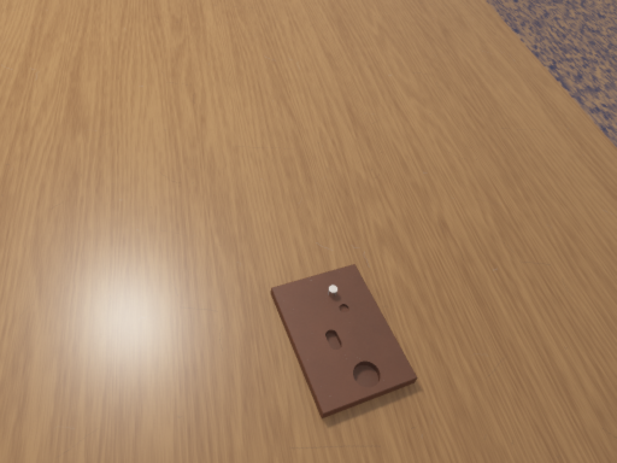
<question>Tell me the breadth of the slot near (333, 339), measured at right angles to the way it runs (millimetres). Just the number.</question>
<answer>9</answer>
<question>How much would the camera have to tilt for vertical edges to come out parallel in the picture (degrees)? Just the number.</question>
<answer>50</answer>
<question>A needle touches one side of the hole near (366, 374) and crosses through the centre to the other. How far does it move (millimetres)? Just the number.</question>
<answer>20</answer>
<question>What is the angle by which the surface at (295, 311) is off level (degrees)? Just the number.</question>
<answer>0</answer>
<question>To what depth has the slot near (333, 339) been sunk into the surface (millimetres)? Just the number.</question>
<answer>5</answer>
